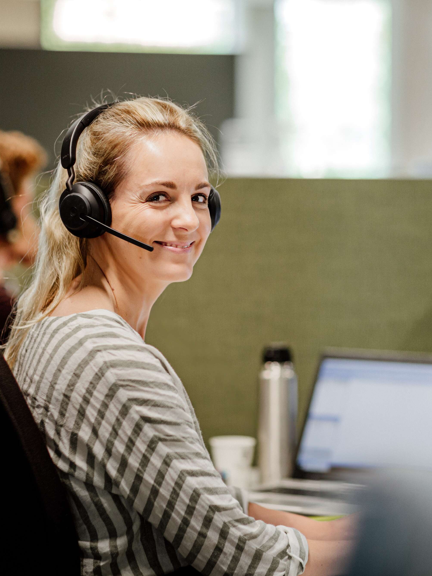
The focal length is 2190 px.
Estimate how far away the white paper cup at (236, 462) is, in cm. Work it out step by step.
Edge pixels: (239, 435), (239, 488)
True size across the line of sight ≈ 9.9 cm
Size in pixels = 488 − 435 = 53 px
Depth = focal length × true size ÷ size in pixels = 2190 × 9.9 ÷ 53 = 409.1 cm
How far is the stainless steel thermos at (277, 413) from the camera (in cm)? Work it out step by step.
Edge pixels: (279, 344), (274, 482)
True size across the line of sight ≈ 25.9 cm
Size in pixels = √((279 − 274)² + (482 − 344)²) = 138 px
Depth = focal length × true size ÷ size in pixels = 2190 × 25.9 ÷ 138 = 411.0 cm
